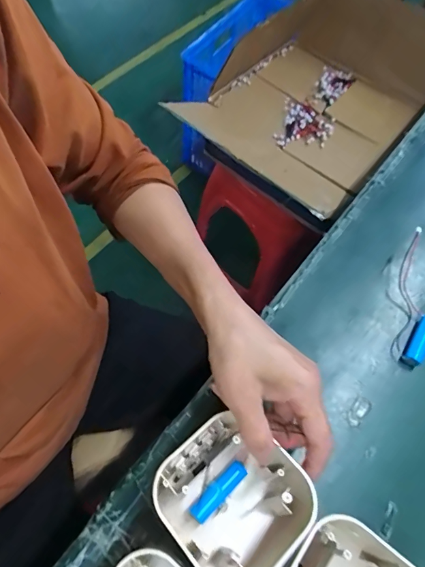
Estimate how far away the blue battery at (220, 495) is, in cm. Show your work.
Endpoints: (242, 462), (194, 519)
Real span ~ 5.6 cm
Apparent span = sqrt((242 - 194)**2 + (519 - 462)**2) = 75 px
Focal length ~ 390 px
Distance = focal length * real span / apparent span = 390 * 5.6 / 75 = 29.1 cm
